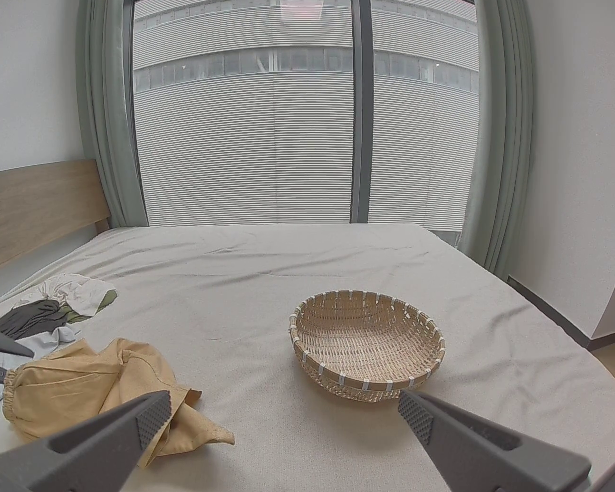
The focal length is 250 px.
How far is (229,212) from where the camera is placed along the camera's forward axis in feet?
4.871

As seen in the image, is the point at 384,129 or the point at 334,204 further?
the point at 334,204

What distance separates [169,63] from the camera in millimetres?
1179

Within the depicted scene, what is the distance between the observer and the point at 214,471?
8.79 inches

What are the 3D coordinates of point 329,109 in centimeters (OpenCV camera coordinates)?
(13.6, -79.9, 135.8)

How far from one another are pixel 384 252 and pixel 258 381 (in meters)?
0.761

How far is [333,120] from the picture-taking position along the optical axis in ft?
4.539

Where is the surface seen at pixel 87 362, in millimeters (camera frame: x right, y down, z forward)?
(-331, 171, 258)

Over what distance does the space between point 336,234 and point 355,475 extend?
1034 millimetres

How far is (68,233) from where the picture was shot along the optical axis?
3.172 ft

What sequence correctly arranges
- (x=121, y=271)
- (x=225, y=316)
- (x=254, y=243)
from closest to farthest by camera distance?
(x=225, y=316), (x=121, y=271), (x=254, y=243)

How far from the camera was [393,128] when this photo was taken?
1312 mm

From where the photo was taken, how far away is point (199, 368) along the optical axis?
39.8cm

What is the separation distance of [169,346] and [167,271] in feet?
1.349

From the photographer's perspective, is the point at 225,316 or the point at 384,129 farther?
the point at 384,129

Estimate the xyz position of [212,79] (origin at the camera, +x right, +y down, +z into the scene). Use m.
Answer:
(-0.528, -0.988, 1.237)

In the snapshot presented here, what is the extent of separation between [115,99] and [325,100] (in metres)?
1.225

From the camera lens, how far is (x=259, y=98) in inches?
51.12

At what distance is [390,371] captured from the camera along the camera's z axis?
0.404 meters

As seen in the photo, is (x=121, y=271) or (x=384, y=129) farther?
(x=384, y=129)

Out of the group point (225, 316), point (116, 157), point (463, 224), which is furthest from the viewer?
point (463, 224)

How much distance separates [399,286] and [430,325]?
0.299 meters

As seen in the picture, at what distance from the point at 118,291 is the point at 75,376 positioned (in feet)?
1.574
